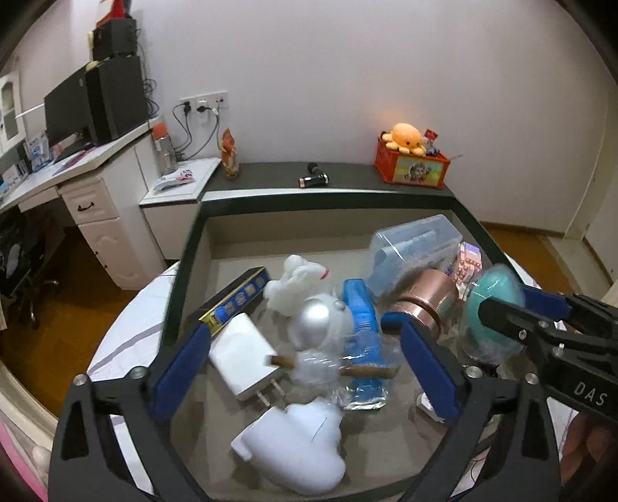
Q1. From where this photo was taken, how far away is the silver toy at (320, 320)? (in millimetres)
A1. The camera is 135 millimetres from the silver toy at (320, 320).

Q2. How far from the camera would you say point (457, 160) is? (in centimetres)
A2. It's roughly 111.5 centimetres from the lens.

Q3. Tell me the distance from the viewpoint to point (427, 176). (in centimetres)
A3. 97.7 centimetres.

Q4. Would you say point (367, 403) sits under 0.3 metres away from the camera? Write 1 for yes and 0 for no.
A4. 1

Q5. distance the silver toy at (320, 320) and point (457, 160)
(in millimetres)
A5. About 1466 millimetres.

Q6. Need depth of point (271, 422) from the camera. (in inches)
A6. 3.5 inches from the camera.

